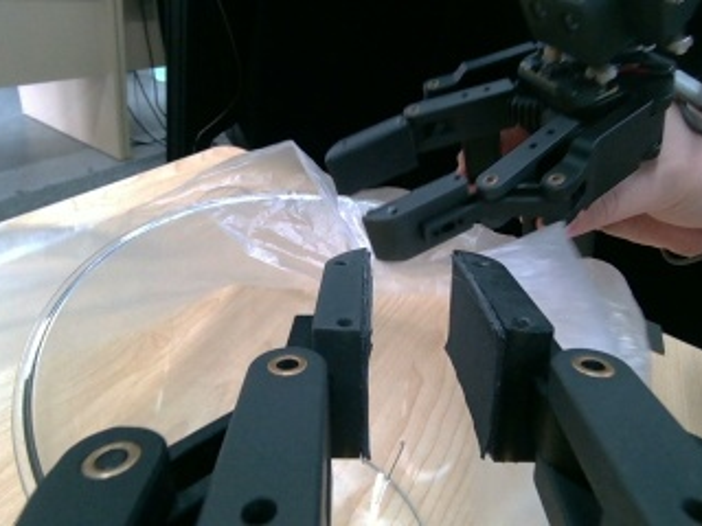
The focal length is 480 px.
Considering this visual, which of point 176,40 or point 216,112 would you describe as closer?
point 176,40

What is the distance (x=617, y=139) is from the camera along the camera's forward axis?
166 millimetres

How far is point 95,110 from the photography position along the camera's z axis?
1.807 m

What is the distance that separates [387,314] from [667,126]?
24.7 cm

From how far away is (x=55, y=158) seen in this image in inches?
70.03

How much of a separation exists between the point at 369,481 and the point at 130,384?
0.507 feet

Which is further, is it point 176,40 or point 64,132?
point 64,132

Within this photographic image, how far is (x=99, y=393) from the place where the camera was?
0.284m

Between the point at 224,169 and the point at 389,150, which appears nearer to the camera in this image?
the point at 389,150

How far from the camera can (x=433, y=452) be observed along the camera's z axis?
29.4cm

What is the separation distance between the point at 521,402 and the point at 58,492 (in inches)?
2.50

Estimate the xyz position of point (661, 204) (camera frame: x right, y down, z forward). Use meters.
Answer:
(0.133, -0.025, 0.199)

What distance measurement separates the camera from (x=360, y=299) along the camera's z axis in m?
0.085

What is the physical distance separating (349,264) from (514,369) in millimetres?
41

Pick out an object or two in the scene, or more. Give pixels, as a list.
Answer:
- bag (277, 220)

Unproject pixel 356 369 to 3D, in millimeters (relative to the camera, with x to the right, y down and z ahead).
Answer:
(1, 17, 76)

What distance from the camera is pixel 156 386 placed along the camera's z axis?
11.62 inches

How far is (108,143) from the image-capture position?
185.8 cm
